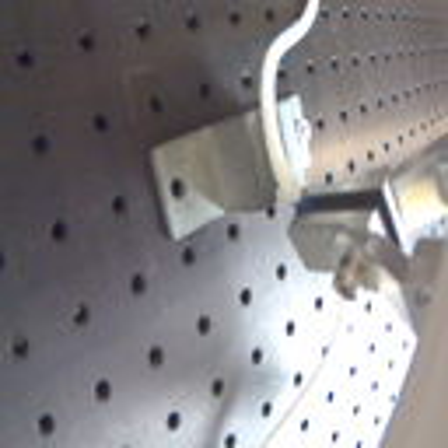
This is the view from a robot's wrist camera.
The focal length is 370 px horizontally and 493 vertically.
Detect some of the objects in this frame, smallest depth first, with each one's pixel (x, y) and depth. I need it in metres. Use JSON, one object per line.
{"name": "white cable", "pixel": [267, 85], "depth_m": 0.146}
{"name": "metal angle bracket", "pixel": [208, 173], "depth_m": 0.157}

